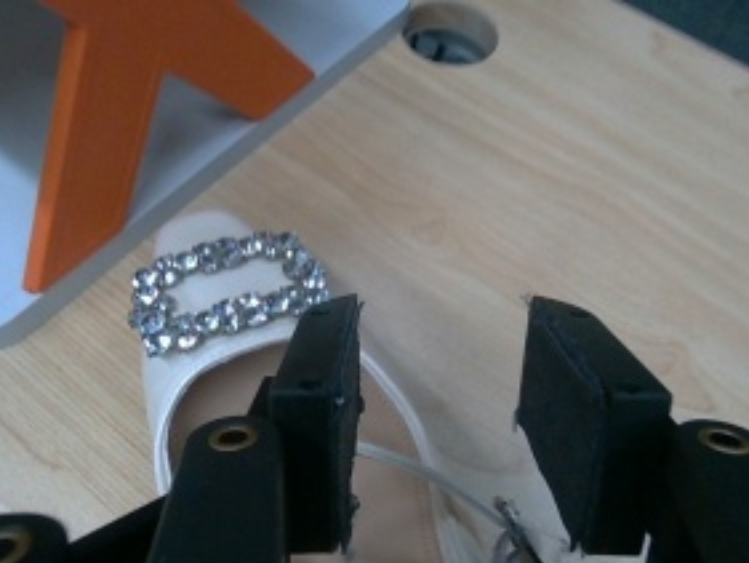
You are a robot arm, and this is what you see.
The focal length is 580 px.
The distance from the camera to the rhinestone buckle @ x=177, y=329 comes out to 0.161 m.
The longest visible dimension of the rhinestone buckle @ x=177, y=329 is 0.056 m.
